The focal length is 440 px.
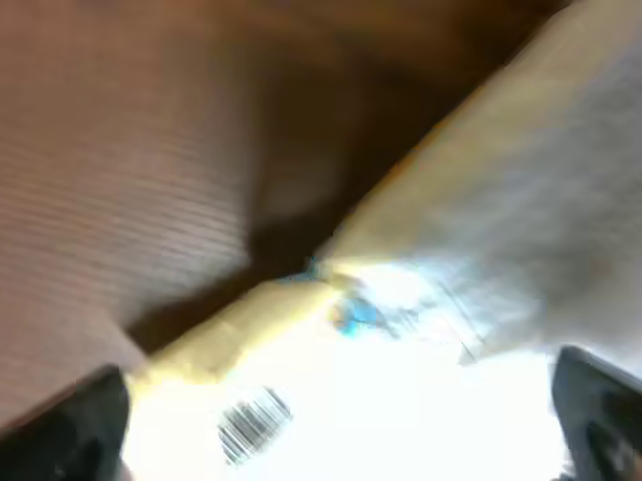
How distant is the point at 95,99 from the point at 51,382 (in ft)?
0.329

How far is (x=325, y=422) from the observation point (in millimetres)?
132

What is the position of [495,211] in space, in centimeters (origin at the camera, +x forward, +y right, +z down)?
(13.1, 5.3, -0.9)

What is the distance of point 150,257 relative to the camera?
144mm

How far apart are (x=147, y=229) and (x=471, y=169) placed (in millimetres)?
103

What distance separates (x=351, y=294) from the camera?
12.4cm

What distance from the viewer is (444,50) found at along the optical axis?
0.415 ft

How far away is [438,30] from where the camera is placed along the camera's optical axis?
0.125 metres

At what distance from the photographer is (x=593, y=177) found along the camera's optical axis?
130 mm

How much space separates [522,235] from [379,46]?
7.2cm

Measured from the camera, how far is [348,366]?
12.8 centimetres

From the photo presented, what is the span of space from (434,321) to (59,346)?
0.419 ft

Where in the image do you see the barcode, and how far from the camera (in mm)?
[256,424], 129 mm

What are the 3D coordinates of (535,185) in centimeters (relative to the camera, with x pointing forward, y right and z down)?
(13.0, 6.5, -1.7)

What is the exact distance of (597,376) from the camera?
0.263 ft
